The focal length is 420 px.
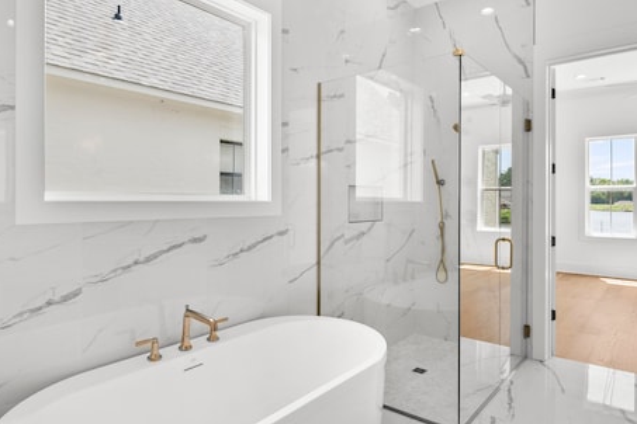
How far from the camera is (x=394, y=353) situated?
276 cm

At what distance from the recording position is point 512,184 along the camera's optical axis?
2.95 metres

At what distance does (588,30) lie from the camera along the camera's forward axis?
111 inches

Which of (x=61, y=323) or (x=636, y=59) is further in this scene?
(x=636, y=59)

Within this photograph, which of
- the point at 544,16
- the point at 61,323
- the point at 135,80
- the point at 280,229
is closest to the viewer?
the point at 61,323

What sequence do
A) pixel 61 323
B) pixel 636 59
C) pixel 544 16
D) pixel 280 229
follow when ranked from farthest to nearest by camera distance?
1. pixel 636 59
2. pixel 544 16
3. pixel 280 229
4. pixel 61 323

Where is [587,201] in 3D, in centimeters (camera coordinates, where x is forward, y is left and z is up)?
(617, -421, 17)

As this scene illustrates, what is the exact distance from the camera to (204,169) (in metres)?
2.25

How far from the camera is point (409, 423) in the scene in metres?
2.26

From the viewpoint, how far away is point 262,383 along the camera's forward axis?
6.72 feet

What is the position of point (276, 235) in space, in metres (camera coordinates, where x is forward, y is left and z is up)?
(2.45, 0.23, -0.13)

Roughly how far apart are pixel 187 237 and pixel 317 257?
0.92m

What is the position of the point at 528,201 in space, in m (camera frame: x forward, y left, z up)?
(3.08, -1.62, 0.08)

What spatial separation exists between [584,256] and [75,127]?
6.82 meters

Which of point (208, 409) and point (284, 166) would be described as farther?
point (284, 166)

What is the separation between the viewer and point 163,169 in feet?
6.84

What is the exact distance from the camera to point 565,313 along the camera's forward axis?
166 inches

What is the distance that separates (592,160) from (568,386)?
480 centimetres

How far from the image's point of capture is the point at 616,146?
595 centimetres

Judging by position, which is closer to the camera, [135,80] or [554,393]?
[135,80]

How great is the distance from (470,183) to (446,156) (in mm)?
228

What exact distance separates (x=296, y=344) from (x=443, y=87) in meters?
1.72

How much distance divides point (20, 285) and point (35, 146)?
50 cm
